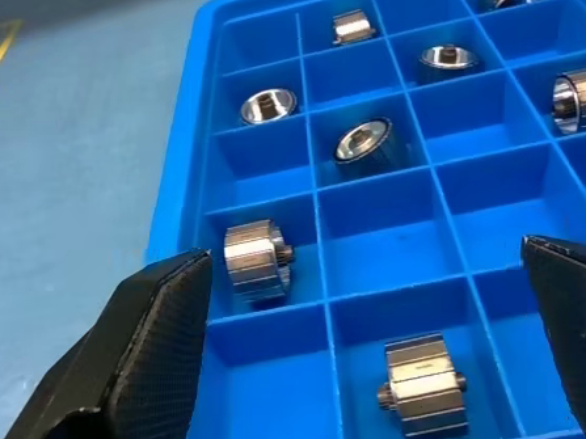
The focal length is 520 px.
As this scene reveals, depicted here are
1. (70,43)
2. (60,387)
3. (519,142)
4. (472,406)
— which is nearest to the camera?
(60,387)

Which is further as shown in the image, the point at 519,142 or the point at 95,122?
the point at 95,122

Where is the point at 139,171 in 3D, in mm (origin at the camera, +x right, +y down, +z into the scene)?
(-94, -30, 320)

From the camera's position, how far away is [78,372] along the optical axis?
0.218 ft

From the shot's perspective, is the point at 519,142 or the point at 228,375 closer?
the point at 228,375

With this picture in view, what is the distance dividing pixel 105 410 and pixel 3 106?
42.6cm

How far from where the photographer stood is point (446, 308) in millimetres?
197

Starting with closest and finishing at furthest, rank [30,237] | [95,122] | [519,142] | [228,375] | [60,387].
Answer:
1. [60,387]
2. [228,375]
3. [519,142]
4. [30,237]
5. [95,122]

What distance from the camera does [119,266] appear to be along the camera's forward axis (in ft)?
0.891

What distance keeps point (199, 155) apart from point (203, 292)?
0.507 feet

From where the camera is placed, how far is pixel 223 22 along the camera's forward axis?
13.27 inches

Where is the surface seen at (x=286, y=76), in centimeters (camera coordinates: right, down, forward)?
(-0.4, -8.5, 30.6)

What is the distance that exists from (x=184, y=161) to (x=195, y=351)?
0.497ft

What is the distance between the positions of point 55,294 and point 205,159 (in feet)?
0.349

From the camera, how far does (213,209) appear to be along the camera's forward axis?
0.804ft

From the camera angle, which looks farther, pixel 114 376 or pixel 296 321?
pixel 296 321

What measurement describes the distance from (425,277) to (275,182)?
100 millimetres

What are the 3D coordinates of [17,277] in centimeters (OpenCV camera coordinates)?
(-14.9, 3.1, 28.6)

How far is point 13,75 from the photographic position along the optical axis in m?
0.449

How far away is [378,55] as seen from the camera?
301 millimetres

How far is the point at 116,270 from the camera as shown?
27.1 cm

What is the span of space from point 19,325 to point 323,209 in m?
0.163

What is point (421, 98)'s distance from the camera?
262mm
